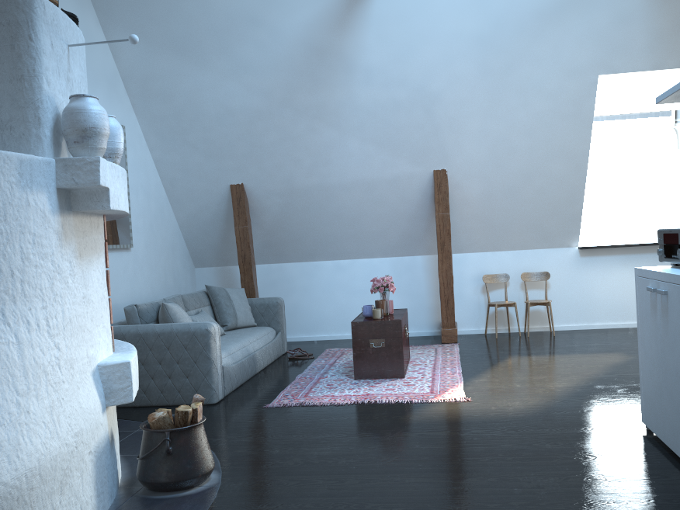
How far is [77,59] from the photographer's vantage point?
11.2 feet

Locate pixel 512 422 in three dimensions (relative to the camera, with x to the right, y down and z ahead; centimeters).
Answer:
(105, 102, 417)

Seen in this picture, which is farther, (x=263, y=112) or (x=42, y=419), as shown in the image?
(x=263, y=112)

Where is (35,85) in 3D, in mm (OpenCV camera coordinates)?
(-1305, -728, 2998)

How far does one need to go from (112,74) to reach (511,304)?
4.78 m

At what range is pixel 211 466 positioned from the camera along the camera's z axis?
3.47m

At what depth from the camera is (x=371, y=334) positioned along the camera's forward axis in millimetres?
5741

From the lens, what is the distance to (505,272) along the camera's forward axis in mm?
7947

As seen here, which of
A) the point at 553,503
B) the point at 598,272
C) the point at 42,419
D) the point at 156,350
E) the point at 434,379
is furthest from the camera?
the point at 598,272

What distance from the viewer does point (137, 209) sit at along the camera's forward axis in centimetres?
702

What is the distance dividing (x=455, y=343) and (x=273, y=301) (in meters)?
1.99

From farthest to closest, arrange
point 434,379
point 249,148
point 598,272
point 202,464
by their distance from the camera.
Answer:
point 598,272, point 249,148, point 434,379, point 202,464

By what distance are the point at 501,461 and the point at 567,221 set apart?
4675 millimetres

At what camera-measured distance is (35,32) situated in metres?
3.00

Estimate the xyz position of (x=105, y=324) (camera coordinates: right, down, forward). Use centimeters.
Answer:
(-117, 35, 348)

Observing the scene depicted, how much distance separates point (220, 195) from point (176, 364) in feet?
9.60

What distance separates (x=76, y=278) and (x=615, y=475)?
264 centimetres

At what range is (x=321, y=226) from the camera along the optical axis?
7900 millimetres

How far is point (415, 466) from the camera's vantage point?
3475 millimetres

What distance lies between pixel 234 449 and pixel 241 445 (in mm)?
91

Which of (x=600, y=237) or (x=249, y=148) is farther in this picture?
(x=600, y=237)

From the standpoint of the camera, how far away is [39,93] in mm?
3009

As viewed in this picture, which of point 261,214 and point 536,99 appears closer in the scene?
point 536,99
